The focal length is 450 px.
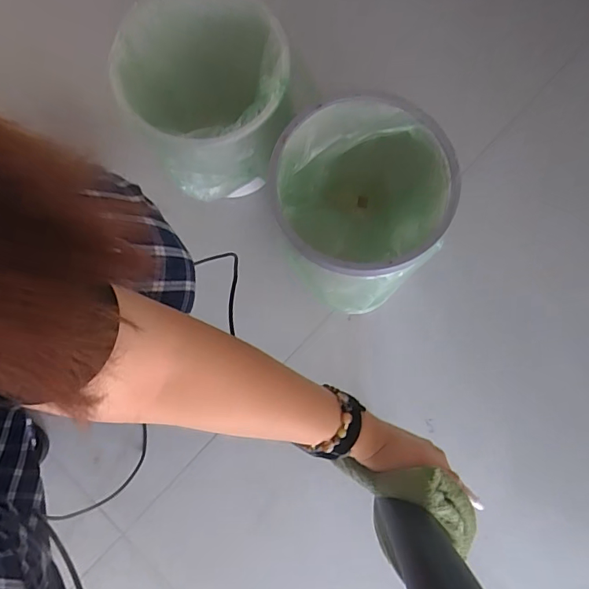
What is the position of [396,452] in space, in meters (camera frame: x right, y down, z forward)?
(0.100, 0.157, 0.443)

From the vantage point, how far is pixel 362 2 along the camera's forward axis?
50.9cm

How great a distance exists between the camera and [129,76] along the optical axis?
59.2cm

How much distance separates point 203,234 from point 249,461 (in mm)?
357

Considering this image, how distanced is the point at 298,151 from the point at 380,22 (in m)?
0.216

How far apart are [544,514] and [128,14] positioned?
0.880 metres

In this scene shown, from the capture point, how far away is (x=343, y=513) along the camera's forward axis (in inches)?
26.84

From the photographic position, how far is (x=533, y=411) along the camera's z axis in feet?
2.192

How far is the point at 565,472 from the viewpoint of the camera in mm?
667

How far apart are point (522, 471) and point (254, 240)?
1.766 feet

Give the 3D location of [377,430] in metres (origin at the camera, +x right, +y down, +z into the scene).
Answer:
(0.083, 0.136, 0.449)

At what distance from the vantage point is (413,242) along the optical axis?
1.567 ft

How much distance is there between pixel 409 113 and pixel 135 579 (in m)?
0.751

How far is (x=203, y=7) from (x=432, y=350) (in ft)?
1.829

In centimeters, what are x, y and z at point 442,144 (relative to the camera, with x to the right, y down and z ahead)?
(16.3, -16.5, 49.3)

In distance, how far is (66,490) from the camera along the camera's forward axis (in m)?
0.691

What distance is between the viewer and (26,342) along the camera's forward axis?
6.56 inches

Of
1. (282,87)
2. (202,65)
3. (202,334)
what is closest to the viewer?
(202,334)

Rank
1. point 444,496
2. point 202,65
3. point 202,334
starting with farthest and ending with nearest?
point 202,65 > point 444,496 > point 202,334

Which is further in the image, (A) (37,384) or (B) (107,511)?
(B) (107,511)

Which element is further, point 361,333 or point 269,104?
point 361,333

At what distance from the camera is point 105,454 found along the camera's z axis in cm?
69.8

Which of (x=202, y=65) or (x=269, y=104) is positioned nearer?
(x=269, y=104)
